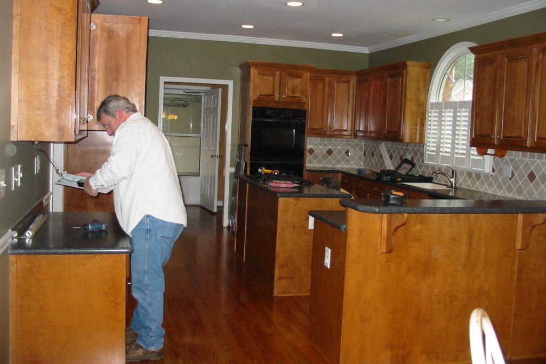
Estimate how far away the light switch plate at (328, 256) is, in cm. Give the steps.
Edge pixels: (328, 247), (327, 268)
Actual span ≈ 12.9 cm
Span in the image = sqrt((328 - 327)^2 + (268 - 247)^2) = 21 px
Focal length ≈ 550 px
Depth = focal length * actual span / span in the image = 550 * 12.9 / 21 = 337.9 cm
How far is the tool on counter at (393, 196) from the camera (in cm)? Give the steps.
Edge pixels: (381, 196), (406, 198)
Actual span ≈ 13.8 cm
Span in the image = sqrt((406 - 381)^2 + (198 - 196)^2) = 25 px
Depth = focal length * actual span / span in the image = 550 * 13.8 / 25 = 303.6 cm
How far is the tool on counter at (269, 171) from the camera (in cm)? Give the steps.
Edge pixels: (257, 169), (280, 173)
Actual span ≈ 26.7 cm
Span in the image = sqrt((280 - 257)^2 + (173 - 169)^2) = 23 px
Depth = focal length * actual span / span in the image = 550 * 26.7 / 23 = 638.5 cm
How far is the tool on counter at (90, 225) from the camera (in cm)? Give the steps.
Edge pixels: (72, 226), (107, 225)
Actual span ≈ 19.4 cm
Span in the image = sqrt((107 - 72)^2 + (226 - 225)^2) = 35 px
Depth = focal length * actual span / span in the image = 550 * 19.4 / 35 = 304.9 cm
